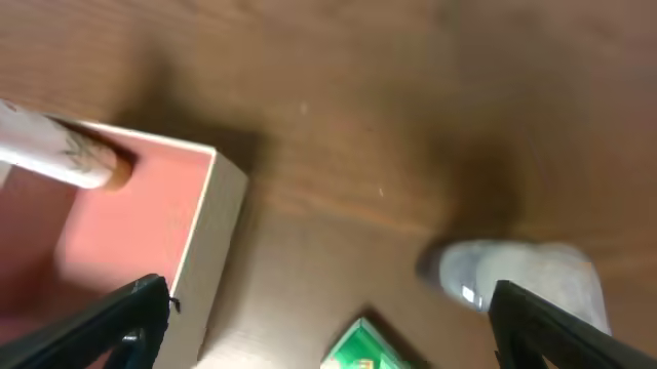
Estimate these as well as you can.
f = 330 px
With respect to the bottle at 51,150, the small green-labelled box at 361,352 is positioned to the right in the frame.
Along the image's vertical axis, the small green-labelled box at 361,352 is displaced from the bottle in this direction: down.
